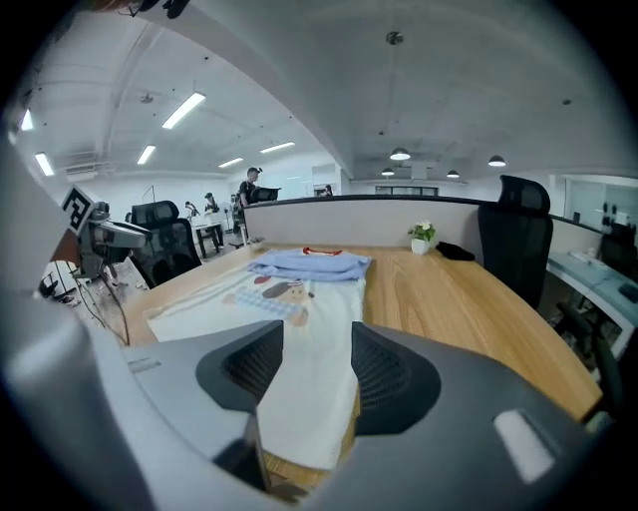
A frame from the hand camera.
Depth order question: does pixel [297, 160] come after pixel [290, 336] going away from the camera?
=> Yes
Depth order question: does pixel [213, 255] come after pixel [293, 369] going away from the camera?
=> Yes
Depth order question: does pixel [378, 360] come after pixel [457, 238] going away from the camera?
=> No
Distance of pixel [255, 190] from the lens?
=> 133.3cm
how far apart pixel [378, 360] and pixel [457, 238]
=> 86.5cm
